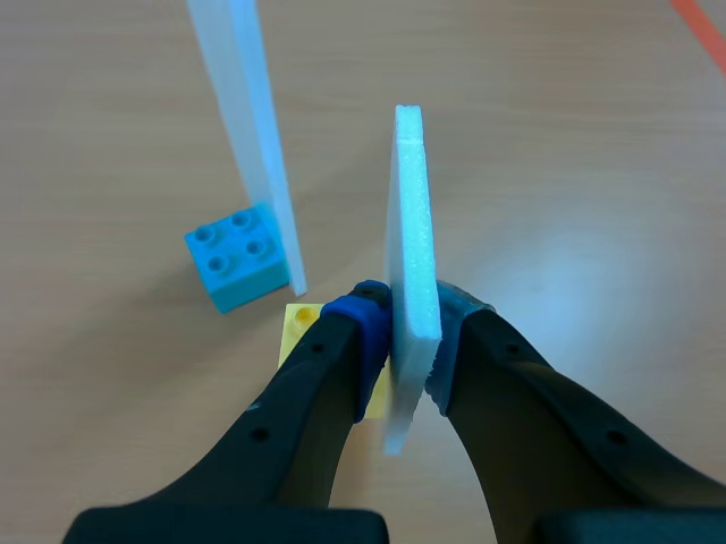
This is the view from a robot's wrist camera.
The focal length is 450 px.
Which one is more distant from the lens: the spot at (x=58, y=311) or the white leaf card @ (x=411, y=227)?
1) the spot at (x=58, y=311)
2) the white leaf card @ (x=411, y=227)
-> 1
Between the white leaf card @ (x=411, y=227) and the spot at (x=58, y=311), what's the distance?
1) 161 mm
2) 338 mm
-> 1
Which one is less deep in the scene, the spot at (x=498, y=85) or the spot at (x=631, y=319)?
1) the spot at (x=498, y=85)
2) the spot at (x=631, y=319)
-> 2
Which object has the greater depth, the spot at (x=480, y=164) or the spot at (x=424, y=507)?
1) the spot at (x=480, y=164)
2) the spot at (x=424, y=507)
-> 1
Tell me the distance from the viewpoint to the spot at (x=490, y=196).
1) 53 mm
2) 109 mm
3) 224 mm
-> 3
